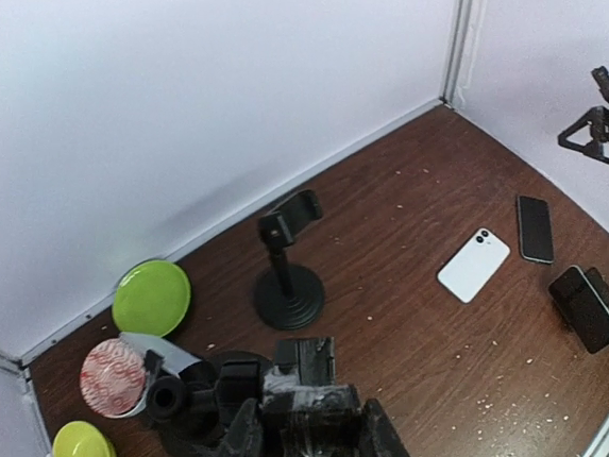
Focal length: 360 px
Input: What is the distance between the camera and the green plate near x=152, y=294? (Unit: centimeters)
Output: 58.3 cm
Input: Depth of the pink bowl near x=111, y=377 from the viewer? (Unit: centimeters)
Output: 47.4 cm
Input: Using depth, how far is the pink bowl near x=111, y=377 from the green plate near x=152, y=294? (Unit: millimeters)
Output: 165 mm
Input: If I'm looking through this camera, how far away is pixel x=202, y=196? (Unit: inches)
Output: 24.1 in
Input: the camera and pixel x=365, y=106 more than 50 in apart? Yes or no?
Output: No
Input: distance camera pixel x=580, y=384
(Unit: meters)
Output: 0.421 m
